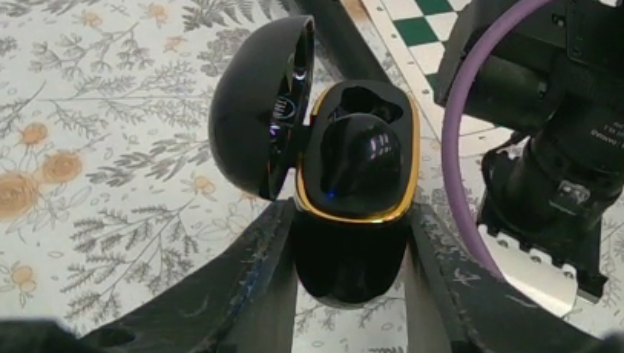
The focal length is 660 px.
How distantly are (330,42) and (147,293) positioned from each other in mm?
270

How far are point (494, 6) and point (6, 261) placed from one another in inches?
14.23

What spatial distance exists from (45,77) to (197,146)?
0.142 meters

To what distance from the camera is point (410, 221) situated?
0.127 meters

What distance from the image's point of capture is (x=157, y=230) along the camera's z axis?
0.492m

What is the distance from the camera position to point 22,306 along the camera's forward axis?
451mm

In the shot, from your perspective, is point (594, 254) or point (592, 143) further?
point (594, 254)

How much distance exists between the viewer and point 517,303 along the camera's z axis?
0.088 meters

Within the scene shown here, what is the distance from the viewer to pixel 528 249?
37.3cm

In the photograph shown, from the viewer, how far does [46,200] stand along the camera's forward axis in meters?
0.494

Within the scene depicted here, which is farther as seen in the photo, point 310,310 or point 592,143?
point 310,310

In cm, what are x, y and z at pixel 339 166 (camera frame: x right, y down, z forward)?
(0.5, -0.2, 11.8)

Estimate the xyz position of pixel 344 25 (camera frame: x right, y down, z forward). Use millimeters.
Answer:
(30, -138, 593)

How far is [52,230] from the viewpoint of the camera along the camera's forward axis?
48.2cm

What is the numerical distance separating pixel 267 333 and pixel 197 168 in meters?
0.439

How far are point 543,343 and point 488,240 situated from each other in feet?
1.011

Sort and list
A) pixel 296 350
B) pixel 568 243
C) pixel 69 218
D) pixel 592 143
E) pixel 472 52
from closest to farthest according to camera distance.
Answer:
1. pixel 472 52
2. pixel 592 143
3. pixel 568 243
4. pixel 296 350
5. pixel 69 218

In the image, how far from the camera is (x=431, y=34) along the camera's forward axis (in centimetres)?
64.7

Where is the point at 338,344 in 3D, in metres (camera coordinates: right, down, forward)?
(0.019, 0.115, 0.462)

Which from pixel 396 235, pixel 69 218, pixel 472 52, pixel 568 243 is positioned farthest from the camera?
pixel 69 218

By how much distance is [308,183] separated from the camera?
118mm

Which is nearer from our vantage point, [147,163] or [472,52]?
[472,52]
